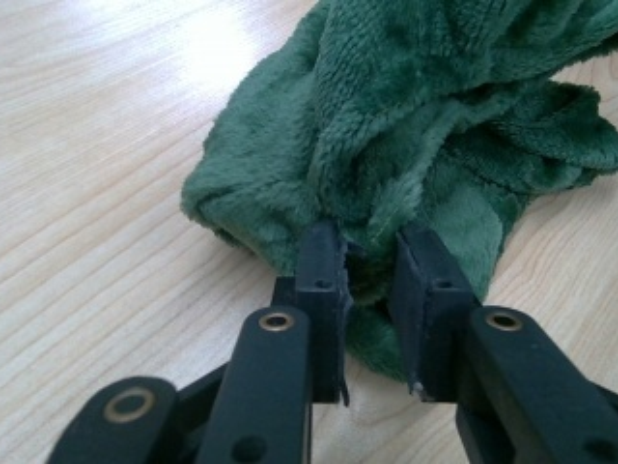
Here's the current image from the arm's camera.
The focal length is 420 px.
Q: What's the camera's distance to the surface at 70,217? Use cm.
A: 16.8 cm.
Q: What's the camera's distance to the surface at 140,145? Use cm.
A: 18.8 cm.
Q: What's the camera's distance to the surface at 597,356? Use cm.
A: 14.0 cm.
Q: What's the camera's distance to the surface at 116,304? Use cm.
A: 14.8 cm.
Q: What's the camera's distance to the surface at 120,248? Use cm.
A: 16.0 cm.
